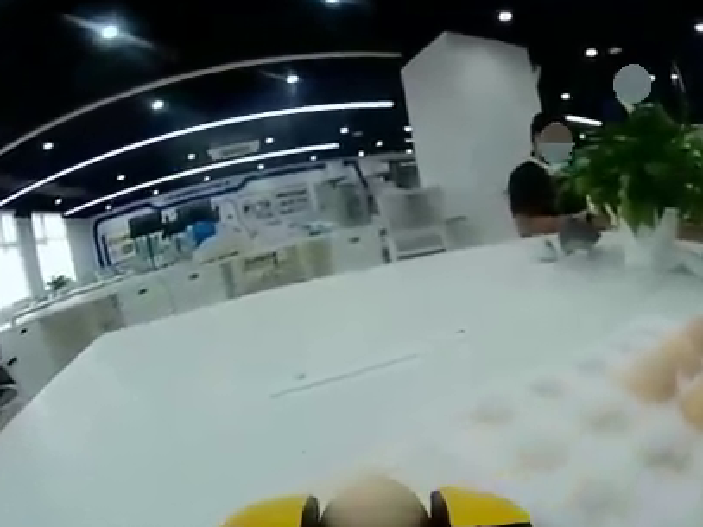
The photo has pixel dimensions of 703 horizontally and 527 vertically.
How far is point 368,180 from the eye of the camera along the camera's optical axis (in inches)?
215.74

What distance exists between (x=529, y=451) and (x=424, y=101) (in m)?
3.91

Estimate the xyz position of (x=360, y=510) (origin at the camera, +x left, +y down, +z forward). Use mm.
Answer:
(-2, 71, 89)

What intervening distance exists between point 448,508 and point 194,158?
18.668 ft

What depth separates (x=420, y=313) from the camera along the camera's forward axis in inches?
20.96

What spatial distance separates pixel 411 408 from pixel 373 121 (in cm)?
552.5

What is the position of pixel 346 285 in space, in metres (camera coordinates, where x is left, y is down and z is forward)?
(0.012, 0.050, 0.822)

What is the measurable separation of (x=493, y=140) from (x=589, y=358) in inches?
129.31

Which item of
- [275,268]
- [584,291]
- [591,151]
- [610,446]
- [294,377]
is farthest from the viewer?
[275,268]

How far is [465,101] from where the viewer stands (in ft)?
9.82

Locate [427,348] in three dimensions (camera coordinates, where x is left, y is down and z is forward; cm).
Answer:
(-8.7, 9.5, 40.3)

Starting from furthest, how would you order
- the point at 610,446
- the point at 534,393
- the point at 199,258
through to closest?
the point at 199,258 → the point at 534,393 → the point at 610,446

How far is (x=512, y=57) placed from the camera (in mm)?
3089

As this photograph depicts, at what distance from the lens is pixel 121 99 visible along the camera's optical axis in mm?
3198

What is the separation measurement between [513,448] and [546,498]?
43 mm

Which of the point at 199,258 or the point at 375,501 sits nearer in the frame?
the point at 375,501

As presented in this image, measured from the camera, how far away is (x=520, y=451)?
161 millimetres

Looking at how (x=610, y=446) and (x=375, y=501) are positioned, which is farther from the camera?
(x=610, y=446)

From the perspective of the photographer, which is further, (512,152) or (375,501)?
(512,152)

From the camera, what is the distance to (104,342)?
2.378ft

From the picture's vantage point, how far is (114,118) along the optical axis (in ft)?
11.95

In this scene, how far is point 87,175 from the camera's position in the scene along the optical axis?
457.7 cm

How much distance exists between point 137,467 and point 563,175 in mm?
900
